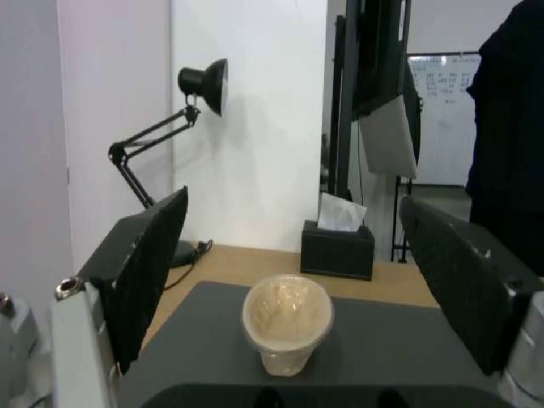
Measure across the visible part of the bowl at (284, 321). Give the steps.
Actual size ~ 15.3 cm
Edge pixels: (246, 294), (318, 346)
Size in the image = sqrt((318 - 246)**2 + (346 - 294)**2) = 89 px
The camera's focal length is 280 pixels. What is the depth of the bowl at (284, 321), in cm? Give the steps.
Distance from the camera = focal length * actual size / size in the image = 280 * 15.3 / 89 = 48.1 cm
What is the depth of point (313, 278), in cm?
76.5
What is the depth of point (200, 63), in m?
0.951
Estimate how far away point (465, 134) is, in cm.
265.9
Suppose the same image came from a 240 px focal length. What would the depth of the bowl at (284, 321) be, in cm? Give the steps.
Distance from the camera = focal length * actual size / size in the image = 240 * 15.3 / 89 = 41.3 cm
